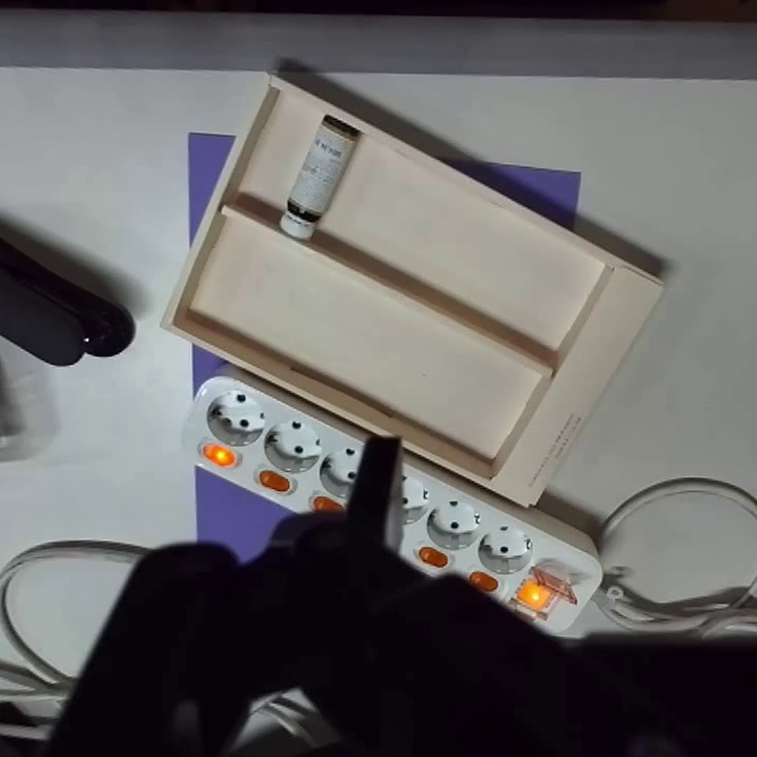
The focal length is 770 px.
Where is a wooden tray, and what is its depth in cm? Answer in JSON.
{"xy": [597, 367], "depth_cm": 52.9}
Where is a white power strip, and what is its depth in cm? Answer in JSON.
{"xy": [575, 543], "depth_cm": 55.7}
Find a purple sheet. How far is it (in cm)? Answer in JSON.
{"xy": [238, 520], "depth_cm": 58.9}
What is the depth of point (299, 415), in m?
0.53
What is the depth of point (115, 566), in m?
0.60
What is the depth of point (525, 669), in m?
0.08
